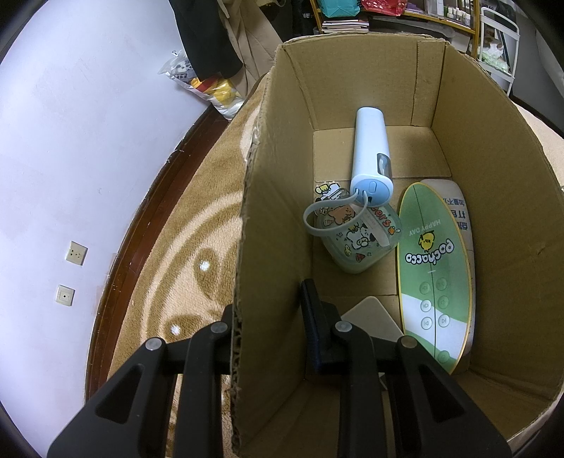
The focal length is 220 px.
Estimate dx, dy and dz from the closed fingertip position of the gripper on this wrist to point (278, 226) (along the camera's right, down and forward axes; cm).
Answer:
(0.0, -3.6, -3.1)

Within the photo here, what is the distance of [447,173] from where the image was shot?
150mm

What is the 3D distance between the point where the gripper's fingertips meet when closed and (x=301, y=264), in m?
0.020

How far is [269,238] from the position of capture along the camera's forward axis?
0.293 feet

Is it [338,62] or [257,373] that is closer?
[257,373]

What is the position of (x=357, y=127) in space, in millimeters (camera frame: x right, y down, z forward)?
(68, -89, 165)

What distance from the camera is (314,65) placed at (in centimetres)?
13.8

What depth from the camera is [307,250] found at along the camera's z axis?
14.8 cm

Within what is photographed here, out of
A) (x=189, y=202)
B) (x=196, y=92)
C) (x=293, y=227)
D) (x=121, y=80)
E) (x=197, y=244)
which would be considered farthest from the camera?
(x=196, y=92)

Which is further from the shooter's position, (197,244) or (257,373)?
(197,244)

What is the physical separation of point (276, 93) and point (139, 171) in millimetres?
944

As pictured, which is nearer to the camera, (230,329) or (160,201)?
(230,329)

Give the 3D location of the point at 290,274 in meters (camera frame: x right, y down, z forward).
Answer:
(0.006, 0.023, 0.111)

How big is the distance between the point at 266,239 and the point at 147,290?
22.2 cm

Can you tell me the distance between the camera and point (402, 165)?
167 millimetres

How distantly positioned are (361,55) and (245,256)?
17.4 centimetres

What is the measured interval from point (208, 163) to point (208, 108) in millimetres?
941

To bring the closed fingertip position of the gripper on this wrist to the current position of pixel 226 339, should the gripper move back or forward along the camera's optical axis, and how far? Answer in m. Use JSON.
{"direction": "back", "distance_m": 0.057}

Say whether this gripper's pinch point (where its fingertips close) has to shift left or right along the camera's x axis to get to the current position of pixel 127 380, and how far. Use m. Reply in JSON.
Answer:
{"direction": "left", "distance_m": 0.050}

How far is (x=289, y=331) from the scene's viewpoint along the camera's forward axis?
10.5 cm

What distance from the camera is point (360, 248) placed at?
133 mm

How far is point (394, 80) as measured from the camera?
13.6 cm

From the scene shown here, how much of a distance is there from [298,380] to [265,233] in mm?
100

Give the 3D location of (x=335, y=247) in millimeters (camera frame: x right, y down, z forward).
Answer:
(37, 12, 139)

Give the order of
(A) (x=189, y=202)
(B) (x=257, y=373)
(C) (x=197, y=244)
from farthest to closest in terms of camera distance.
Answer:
(A) (x=189, y=202), (C) (x=197, y=244), (B) (x=257, y=373)

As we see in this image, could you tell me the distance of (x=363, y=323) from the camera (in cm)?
11.5

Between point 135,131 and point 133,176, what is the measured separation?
20.2 centimetres
